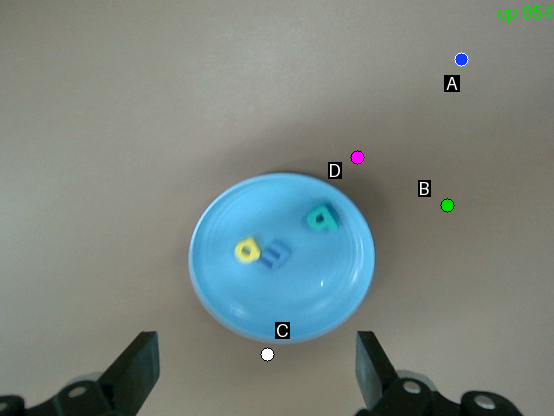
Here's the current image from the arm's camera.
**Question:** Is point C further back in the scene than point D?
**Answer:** yes

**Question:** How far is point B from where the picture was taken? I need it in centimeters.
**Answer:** 36.2

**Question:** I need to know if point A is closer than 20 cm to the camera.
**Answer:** no

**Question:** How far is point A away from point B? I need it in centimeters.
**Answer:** 14.6

